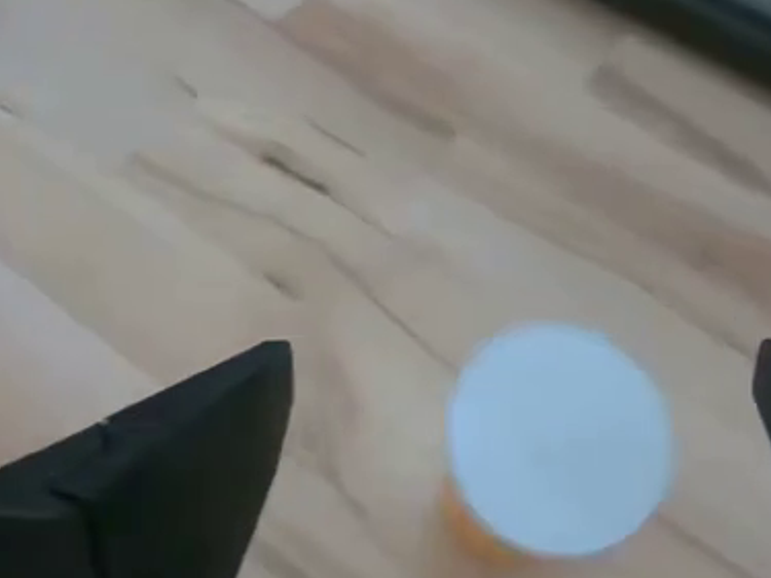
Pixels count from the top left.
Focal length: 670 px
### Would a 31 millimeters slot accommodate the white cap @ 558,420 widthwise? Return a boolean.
false

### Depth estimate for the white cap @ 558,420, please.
roughly 12.8 centimeters

